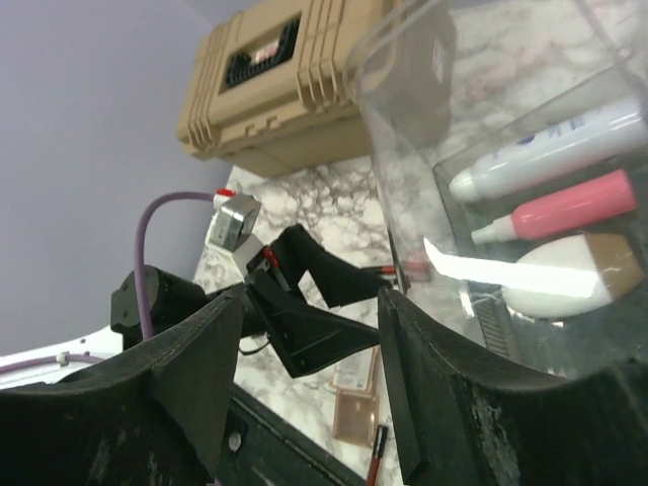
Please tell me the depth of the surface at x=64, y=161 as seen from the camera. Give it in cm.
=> 75 centimeters
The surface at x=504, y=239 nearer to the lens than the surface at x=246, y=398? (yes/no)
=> yes
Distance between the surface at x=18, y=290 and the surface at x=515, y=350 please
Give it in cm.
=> 84 centimeters
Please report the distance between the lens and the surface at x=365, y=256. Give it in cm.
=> 62 centimeters
